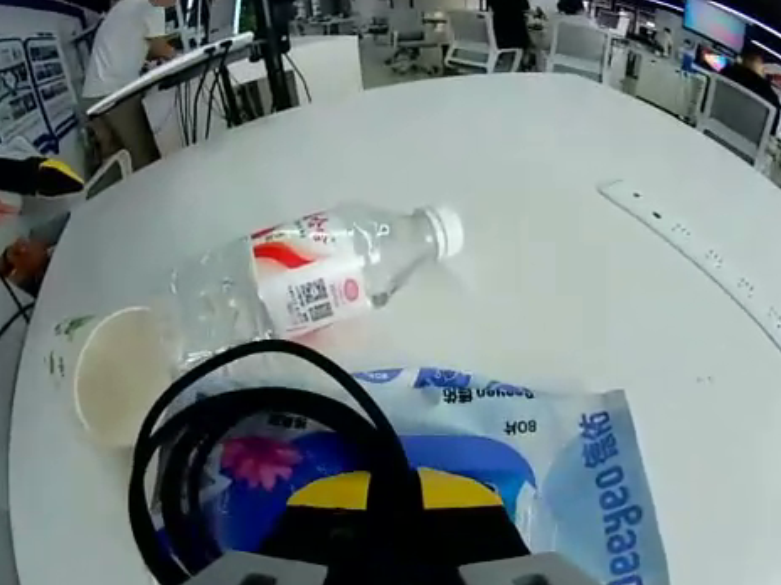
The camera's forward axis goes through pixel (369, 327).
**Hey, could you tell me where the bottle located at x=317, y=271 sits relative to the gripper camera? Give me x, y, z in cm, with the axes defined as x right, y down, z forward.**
(-3.1, -1.8, 16.1)

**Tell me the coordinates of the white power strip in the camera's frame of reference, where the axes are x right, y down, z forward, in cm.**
(24.2, -10.7, 27.3)

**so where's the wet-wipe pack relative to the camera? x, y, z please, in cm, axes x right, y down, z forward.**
(7.4, 6.2, 13.2)

